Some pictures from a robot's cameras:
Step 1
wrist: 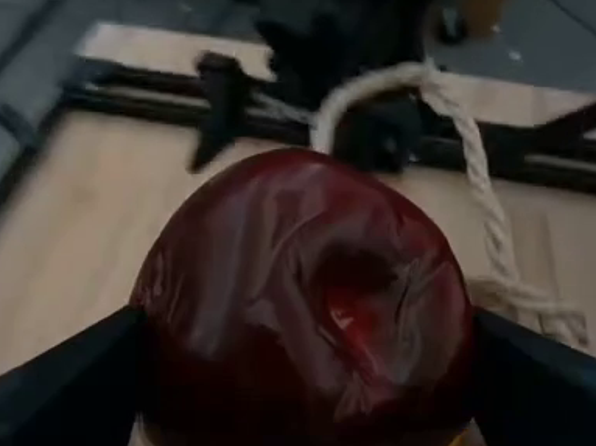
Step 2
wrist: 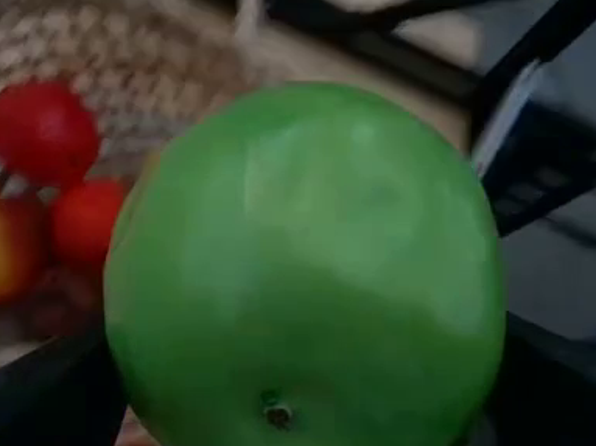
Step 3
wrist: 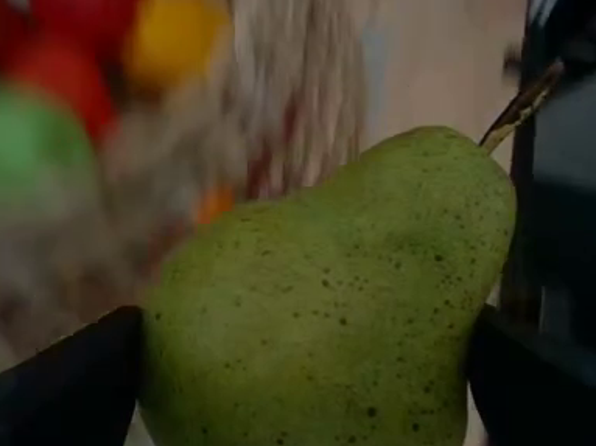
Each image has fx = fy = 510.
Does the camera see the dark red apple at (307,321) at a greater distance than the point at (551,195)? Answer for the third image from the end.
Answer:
no
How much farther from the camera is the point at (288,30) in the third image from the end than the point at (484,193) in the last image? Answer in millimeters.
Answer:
255 mm
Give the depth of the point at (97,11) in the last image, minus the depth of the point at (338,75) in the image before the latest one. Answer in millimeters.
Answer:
-344 mm
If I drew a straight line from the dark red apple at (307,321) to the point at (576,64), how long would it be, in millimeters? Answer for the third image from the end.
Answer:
around 2398 mm
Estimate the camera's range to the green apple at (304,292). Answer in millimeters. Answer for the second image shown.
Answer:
around 72 mm
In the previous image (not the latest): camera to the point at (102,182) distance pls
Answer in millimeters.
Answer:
around 395 mm
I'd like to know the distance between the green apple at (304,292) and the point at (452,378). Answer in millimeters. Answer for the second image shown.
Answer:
around 27 mm
